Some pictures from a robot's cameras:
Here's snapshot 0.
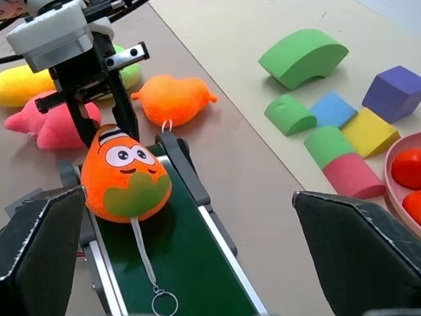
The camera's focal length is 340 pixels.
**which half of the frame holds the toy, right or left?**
right

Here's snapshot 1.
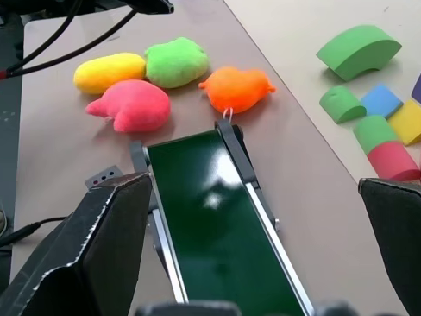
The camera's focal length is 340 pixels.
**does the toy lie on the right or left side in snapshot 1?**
left

